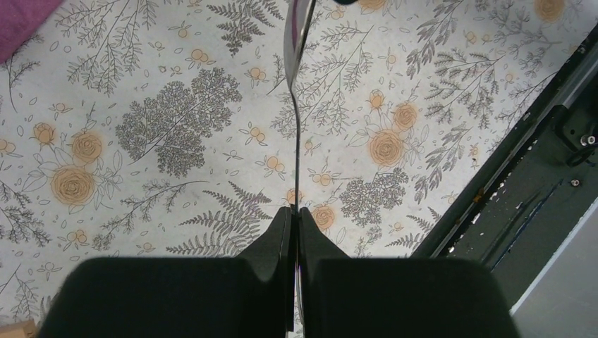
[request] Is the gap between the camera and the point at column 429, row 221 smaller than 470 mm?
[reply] yes
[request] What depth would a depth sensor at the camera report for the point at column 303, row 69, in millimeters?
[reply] 318
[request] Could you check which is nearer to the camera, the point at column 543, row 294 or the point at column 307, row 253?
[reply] point at column 307, row 253
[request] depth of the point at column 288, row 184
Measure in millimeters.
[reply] 328
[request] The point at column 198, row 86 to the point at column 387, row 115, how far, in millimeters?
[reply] 203
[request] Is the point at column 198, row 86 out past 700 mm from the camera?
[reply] no
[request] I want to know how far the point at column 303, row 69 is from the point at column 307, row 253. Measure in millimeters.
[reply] 268
